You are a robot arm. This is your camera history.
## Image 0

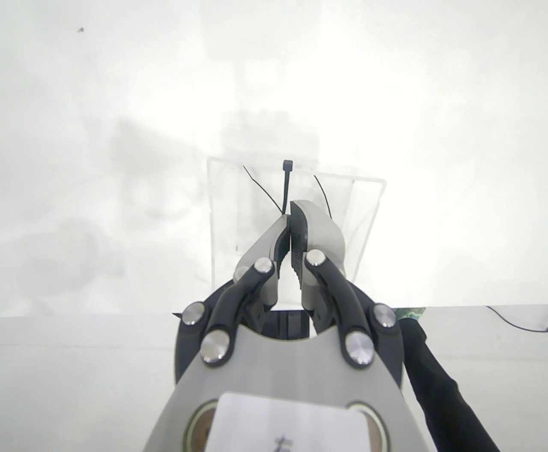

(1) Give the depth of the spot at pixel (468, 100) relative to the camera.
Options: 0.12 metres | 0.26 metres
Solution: 0.12 metres
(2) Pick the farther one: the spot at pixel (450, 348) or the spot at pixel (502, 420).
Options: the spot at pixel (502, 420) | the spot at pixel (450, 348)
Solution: the spot at pixel (502, 420)
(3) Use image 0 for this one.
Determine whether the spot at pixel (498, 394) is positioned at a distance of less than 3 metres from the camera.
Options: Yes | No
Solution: Yes
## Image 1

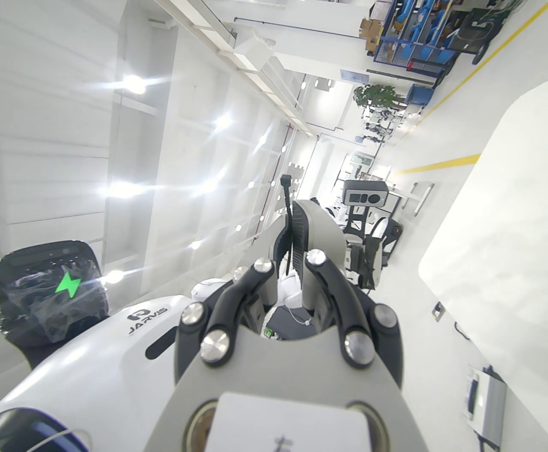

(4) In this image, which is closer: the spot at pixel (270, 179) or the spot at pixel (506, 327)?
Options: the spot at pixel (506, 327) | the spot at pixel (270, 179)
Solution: the spot at pixel (506, 327)
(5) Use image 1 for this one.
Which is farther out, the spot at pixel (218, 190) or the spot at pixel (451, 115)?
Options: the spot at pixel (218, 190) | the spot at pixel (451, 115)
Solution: the spot at pixel (218, 190)
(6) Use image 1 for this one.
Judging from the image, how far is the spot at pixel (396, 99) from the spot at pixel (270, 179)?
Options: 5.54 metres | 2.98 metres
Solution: 5.54 metres
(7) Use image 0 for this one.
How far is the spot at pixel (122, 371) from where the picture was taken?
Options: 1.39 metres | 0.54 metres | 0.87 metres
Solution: 1.39 metres
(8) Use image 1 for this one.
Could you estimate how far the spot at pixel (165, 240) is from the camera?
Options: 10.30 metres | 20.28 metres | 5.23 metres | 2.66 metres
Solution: 5.23 metres
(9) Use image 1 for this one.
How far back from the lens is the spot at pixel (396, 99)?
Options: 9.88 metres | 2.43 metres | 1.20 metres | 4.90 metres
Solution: 4.90 metres
